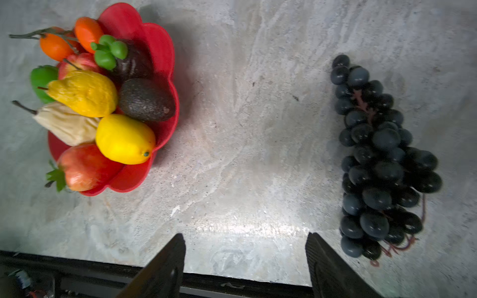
> Which of the fruit bowl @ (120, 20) or the avocado @ (146, 102) is nearest the gripper's fingertips?
The avocado
> How far do you have to raise or lower the gripper, in its own frame, to point straight at the yellow fruit @ (125, 137)? (in cm)
Up 0.3 centimetres
> How far across, left or right, is the yellow fruit @ (125, 137) from the jaws? (in cm)
Left 14.8 centimetres
> From this vantage point, how far off is the yellow fruit @ (125, 137)? (in cm)
20.9 centimetres
